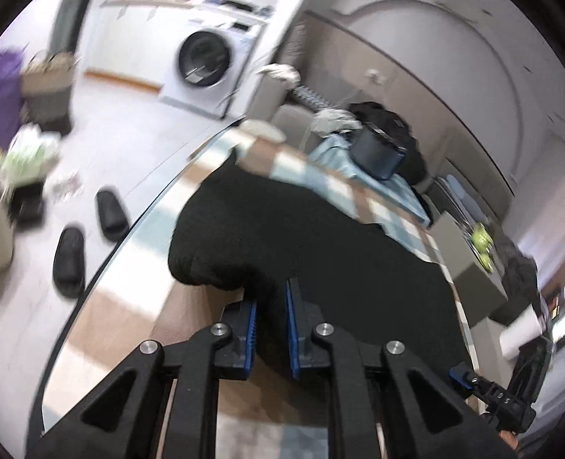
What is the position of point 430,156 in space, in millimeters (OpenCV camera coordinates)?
(1898, -910, 2377)

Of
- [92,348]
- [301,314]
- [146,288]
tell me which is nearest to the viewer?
[301,314]

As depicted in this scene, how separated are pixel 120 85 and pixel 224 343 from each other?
10.205 ft

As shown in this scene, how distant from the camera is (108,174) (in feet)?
3.271

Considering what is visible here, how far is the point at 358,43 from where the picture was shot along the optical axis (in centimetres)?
171.1

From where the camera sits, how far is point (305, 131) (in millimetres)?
1606

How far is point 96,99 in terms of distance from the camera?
143.0 centimetres

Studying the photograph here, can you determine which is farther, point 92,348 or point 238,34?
point 238,34

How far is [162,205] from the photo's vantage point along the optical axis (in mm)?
291

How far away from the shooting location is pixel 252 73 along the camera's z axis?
5.477ft

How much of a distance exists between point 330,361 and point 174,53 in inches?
108.08

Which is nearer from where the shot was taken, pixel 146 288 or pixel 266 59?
pixel 146 288

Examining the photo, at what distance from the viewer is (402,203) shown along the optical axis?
124.8cm

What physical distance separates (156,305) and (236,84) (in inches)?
82.99

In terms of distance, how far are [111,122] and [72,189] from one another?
2.837 ft

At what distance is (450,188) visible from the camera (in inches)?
90.62

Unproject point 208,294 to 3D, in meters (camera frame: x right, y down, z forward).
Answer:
(-0.079, 0.071, 0.231)

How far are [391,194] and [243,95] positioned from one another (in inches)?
60.01

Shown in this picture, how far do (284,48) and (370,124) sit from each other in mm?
1138

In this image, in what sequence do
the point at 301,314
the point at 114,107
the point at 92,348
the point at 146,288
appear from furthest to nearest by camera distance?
the point at 114,107, the point at 146,288, the point at 92,348, the point at 301,314

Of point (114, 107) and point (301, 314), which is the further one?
point (114, 107)

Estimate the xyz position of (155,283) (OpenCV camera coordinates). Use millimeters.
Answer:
(-134, 58, 214)

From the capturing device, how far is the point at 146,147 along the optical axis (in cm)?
129.7
